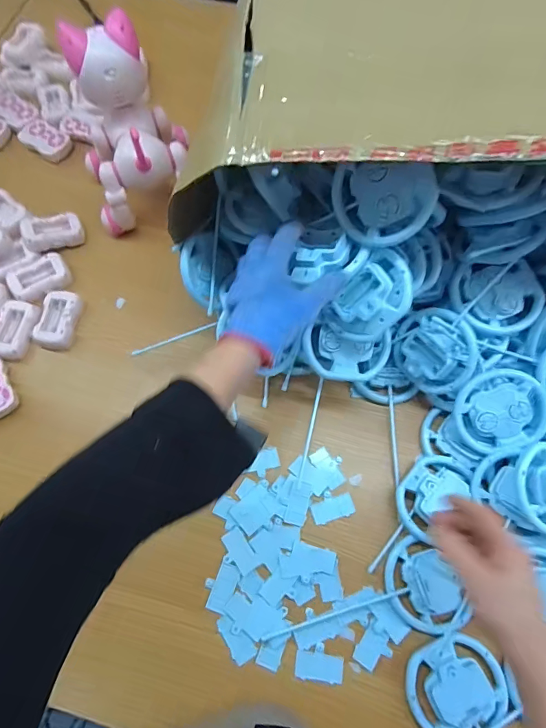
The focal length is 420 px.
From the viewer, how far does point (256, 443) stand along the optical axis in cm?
35.7

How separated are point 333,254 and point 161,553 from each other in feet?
1.38

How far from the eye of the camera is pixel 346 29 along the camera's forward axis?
0.41 m

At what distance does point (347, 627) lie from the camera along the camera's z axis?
1.562 feet

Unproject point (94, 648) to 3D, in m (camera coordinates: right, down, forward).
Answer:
(-0.204, 0.327, 0.475)

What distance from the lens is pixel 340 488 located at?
0.53m

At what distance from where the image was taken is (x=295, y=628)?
47.6 centimetres

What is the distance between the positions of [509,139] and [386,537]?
0.43 m

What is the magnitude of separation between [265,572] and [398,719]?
203 mm

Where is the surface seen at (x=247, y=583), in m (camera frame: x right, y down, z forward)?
(-0.029, 0.261, 0.493)

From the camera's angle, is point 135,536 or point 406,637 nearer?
point 135,536

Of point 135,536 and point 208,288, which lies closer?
point 135,536

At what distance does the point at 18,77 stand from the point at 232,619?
3.549 ft

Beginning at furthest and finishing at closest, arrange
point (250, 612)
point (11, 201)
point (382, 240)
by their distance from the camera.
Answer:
point (11, 201) → point (250, 612) → point (382, 240)

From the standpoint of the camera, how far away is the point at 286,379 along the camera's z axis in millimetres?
560

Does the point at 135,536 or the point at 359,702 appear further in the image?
the point at 359,702

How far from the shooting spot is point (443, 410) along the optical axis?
55.2 centimetres

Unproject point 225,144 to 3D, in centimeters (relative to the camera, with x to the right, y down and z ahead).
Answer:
(-4.3, -19.9, 39.3)

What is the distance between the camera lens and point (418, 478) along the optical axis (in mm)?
511

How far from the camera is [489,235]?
49.7cm

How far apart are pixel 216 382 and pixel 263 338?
0.06 metres

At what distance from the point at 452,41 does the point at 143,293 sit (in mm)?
496

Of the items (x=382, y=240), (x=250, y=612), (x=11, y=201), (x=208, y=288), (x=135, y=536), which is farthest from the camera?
(x=11, y=201)
